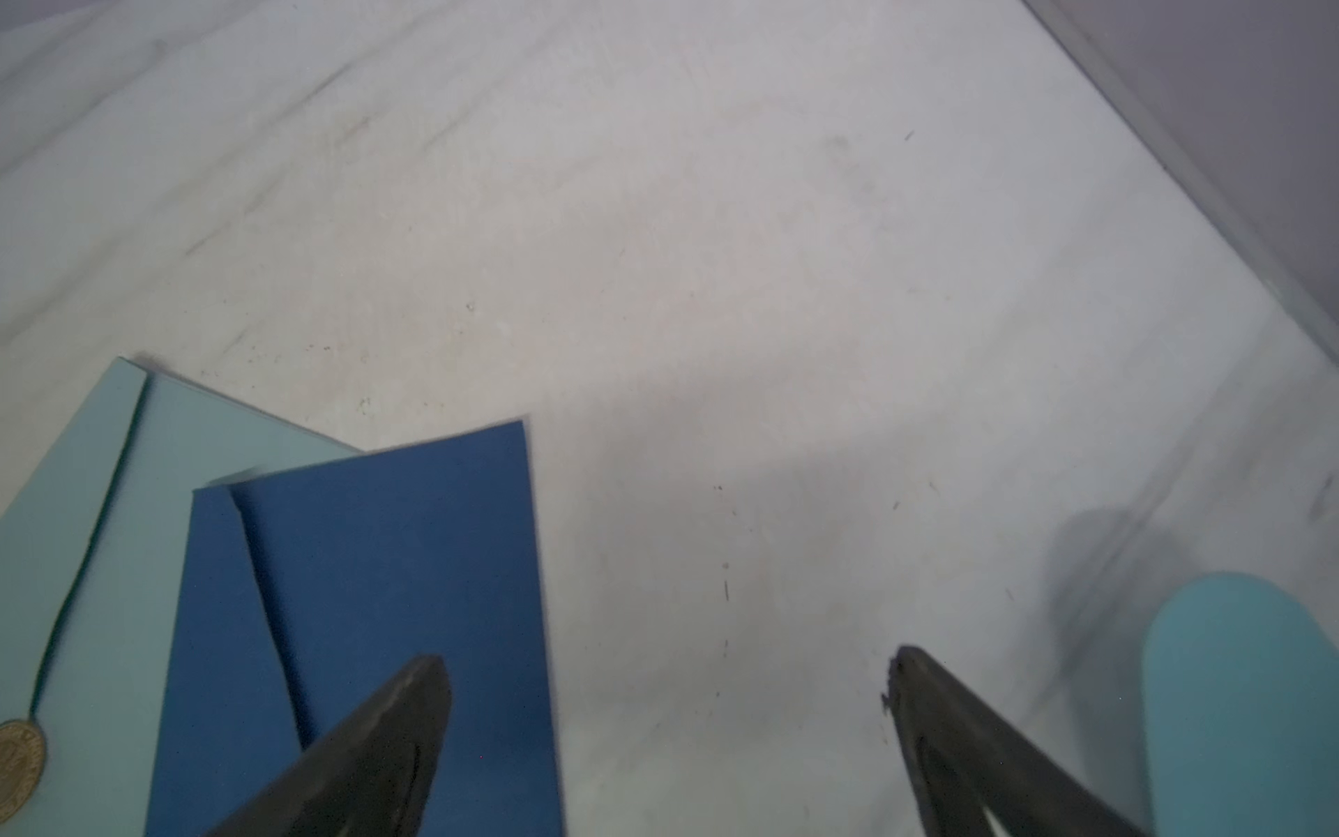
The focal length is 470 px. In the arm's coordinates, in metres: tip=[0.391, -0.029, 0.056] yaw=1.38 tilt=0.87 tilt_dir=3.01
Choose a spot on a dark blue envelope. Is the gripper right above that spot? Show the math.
Dark blue envelope: at (365, 562)
Where the gripper would land: (675, 660)
Gap right in the image ≈ -0.096 m
Gap up in the image ≈ 0.024 m
Image right, in the arm's axes = (cos(yaw), sin(yaw)) = (cos(1.38), sin(1.38)) = (0.190, 0.982)
Image up, in the arm's axes = (-sin(yaw), cos(yaw)) = (-0.982, 0.190)
Move = gap right · image right + gap up · image up = -0.096 · (0.190, 0.982) + 0.024 · (-0.982, 0.190) = (-0.042, -0.090) m
Target = tip + move = (0.391, -0.029) + (-0.042, -0.090) = (0.349, -0.119) m
Length of the move = √((-0.042)² + (-0.090)²) = 0.099 m
Lined up (within 0.02 m)? 0.099 ≥ 0.02, so no
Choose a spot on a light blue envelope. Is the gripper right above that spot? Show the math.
Light blue envelope: at (155, 440)
Where the gripper would land: (675, 660)
Gap right in the image ≈ -0.183 m
Gap up in the image ≈ 0.062 m
Image right, in the arm's axes = (cos(yaw), sin(yaw)) = (cos(1.38), sin(1.38)) = (0.190, 0.982)
Image up, in the arm's axes = (-sin(yaw), cos(yaw)) = (-0.982, 0.190)
Move = gap right · image right + gap up · image up = -0.183 · (0.190, 0.982) + 0.062 · (-0.982, 0.190) = (-0.096, -0.168) m
Target = tip + move = (0.391, -0.029) + (-0.096, -0.168) = (0.295, -0.197) m
Length of the move = √((-0.096)² + (-0.168)²) = 0.193 m
Lined up (within 0.02 m)? 0.193 ≥ 0.02, so no
